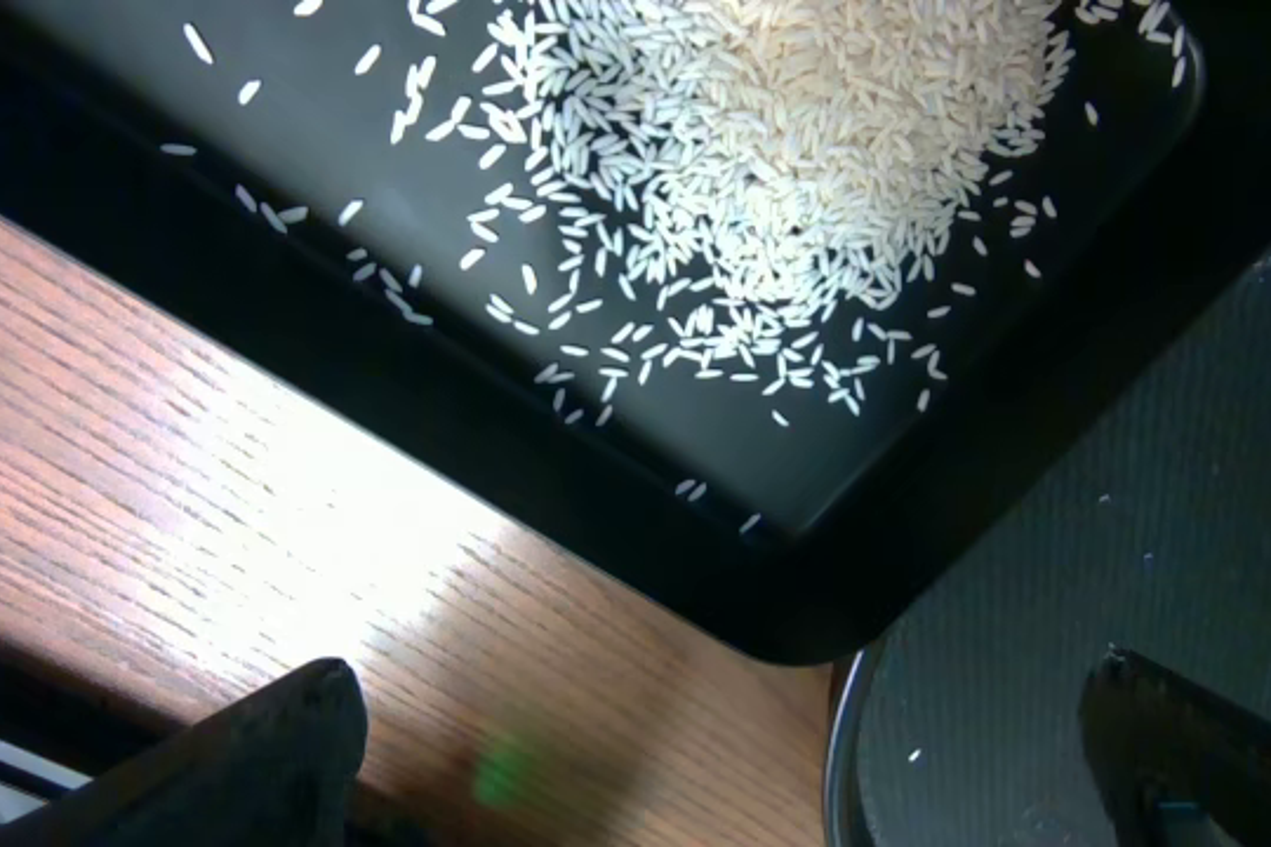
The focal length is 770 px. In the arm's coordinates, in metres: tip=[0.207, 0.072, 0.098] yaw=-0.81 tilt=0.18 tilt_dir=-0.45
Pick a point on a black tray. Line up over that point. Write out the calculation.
Black tray: at (1178, 184)
Going straight down, the gripper lands at: (652, 396)
Offset right in the image ≈ 0.130 m
Offset up in the image ≈ 0.052 m
Image right, in the arm's axes = (cos(yaw), sin(yaw)) = (cos(-0.81), sin(-0.81)) = (0.689, -0.724)
Image up, in the arm's axes = (-sin(yaw), cos(yaw)) = (0.724, 0.689)
Move = offset right × image right + offset up × image up = 0.130 × (0.689, -0.724) + 0.052 × (0.724, 0.689) = (0.127, -0.058) m
Goal = tip + move = (0.207, 0.072) + (0.127, -0.058) = (0.334, 0.014) m
Distance to move = √(0.127² + (-0.058)²) = 0.140 m
Lined up before the move (within 0.02 m)? 0.140 ≥ 0.02, so no
